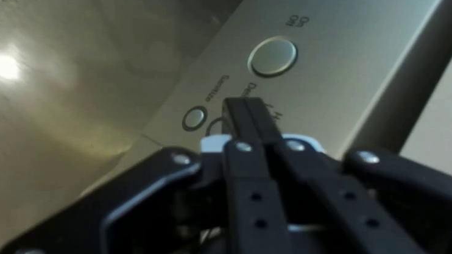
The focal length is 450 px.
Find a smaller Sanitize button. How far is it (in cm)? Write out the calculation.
Position in the image: (194, 118)
Endpoints: (184, 129), (205, 108)
Apparent span = sqrt((205 - 184)**2 + (129 - 108)**2) = 30 px
True span ~ 1.4 cm
Distance = focal length * true span / apparent span = 450 * 1.4 / 30 = 21.0 cm
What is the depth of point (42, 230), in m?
0.093
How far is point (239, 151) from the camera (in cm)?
12.5
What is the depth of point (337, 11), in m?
0.196
